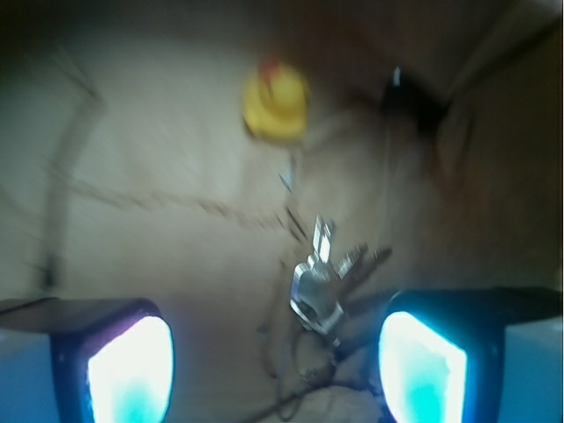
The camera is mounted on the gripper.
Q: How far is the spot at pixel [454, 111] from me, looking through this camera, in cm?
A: 10.3 centimeters
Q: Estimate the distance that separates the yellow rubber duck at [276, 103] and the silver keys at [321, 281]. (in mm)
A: 87 millimeters
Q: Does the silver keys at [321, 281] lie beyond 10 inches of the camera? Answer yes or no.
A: no
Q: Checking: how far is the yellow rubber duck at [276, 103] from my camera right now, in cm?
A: 12.2 centimeters
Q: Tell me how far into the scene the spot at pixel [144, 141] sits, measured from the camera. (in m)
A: 0.128 meters
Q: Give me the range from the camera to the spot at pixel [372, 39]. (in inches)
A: 4.1 inches
